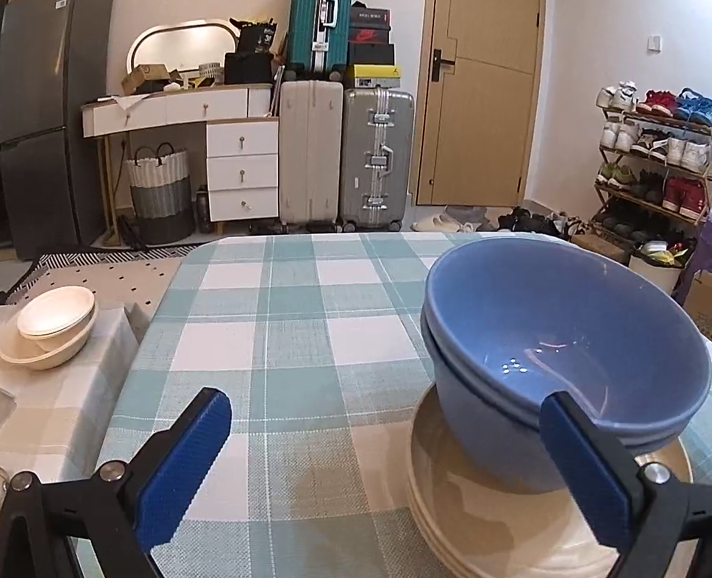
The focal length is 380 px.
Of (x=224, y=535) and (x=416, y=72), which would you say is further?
(x=416, y=72)

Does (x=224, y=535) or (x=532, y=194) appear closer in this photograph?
(x=224, y=535)

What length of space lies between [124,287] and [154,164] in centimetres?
76.2

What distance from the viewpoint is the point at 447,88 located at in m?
2.587

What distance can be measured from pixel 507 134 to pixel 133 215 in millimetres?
3086

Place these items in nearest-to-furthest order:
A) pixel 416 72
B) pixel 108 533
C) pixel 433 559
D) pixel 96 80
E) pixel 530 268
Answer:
pixel 108 533, pixel 433 559, pixel 530 268, pixel 96 80, pixel 416 72

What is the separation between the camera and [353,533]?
228 millimetres

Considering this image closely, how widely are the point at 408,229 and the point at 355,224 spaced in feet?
1.360

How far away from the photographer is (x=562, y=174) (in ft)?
8.993

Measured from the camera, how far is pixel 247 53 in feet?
5.863

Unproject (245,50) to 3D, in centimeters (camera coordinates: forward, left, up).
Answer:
(180.4, 67.4, 138.2)

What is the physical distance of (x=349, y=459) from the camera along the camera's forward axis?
290 mm

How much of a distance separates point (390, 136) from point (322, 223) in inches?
27.25

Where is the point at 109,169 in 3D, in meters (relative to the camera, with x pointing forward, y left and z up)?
(2.068, 1.707, 0.805)

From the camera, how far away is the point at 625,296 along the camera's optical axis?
25.2 centimetres

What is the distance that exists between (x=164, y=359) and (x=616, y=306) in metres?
0.461

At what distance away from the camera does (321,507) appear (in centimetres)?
24.7

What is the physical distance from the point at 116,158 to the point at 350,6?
186.8cm

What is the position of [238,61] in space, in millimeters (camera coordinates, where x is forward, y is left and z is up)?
(1797, 701, 1302)

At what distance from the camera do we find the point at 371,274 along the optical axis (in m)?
0.609

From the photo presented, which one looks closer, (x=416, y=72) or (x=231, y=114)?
(x=231, y=114)

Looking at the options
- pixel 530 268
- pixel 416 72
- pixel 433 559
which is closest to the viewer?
pixel 433 559

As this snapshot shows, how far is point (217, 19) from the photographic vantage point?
183.8 centimetres
